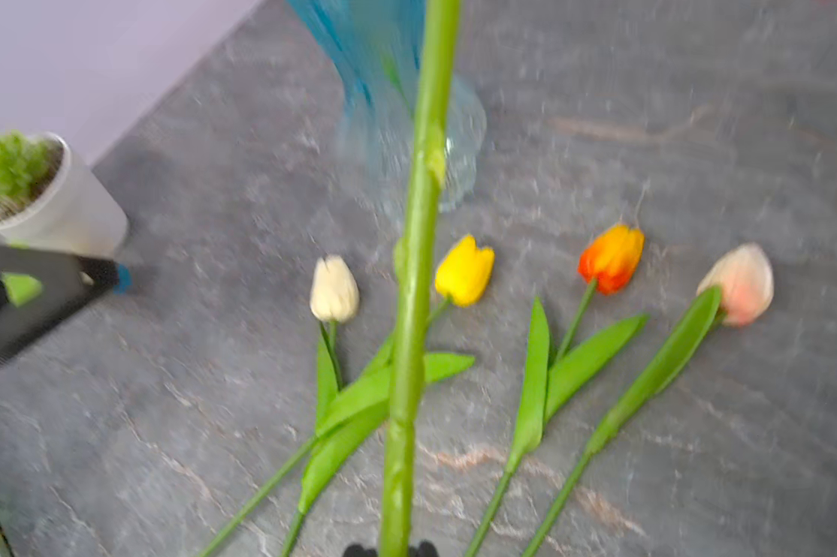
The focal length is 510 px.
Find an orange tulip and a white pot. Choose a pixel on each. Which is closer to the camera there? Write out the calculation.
Orange tulip: pixel (611, 257), depth ~ 32.3 cm
White pot: pixel (74, 220), depth ~ 43.3 cm
Comparison: 32.3 < 43.3
Closer: orange tulip
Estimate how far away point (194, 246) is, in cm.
46.0
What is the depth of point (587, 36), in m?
0.446
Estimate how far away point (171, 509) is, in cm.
35.6
